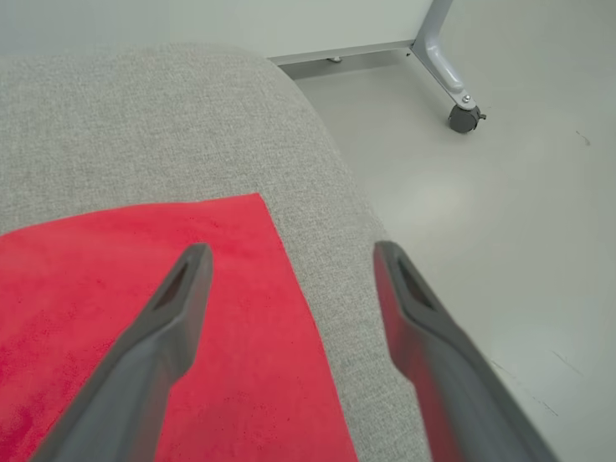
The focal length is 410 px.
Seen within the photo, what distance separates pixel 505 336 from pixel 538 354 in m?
0.057

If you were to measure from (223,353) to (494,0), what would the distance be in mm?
1347

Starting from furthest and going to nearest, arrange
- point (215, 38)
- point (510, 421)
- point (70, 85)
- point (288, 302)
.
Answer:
1. point (215, 38)
2. point (70, 85)
3. point (288, 302)
4. point (510, 421)

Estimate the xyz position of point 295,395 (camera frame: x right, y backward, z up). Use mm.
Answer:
(-5, -165, -65)

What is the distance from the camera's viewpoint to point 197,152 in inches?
9.50

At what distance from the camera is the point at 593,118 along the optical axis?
1.002 metres

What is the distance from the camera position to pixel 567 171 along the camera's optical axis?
894 mm

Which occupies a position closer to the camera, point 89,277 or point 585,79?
point 89,277

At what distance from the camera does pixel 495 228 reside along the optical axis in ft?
2.563

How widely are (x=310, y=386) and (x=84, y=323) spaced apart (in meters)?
0.092

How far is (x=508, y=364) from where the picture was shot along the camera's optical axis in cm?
65.8

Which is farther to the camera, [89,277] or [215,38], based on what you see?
[215,38]

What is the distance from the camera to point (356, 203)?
26.1 centimetres

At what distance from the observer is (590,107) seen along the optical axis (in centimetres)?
101.9

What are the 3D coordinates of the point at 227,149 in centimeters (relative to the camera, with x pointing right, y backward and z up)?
(-4.9, -24.8, 5.0)

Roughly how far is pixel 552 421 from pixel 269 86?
645 millimetres

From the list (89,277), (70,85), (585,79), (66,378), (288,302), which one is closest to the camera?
(66,378)

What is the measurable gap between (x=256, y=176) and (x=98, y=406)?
0.194 metres

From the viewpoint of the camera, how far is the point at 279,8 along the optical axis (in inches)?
25.79

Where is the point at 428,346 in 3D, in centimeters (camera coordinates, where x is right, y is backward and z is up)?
(2.2, -7.7, -2.1)

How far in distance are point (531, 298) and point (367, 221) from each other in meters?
0.592

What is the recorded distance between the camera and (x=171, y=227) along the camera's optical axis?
192 millimetres

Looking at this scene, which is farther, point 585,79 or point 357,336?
point 585,79
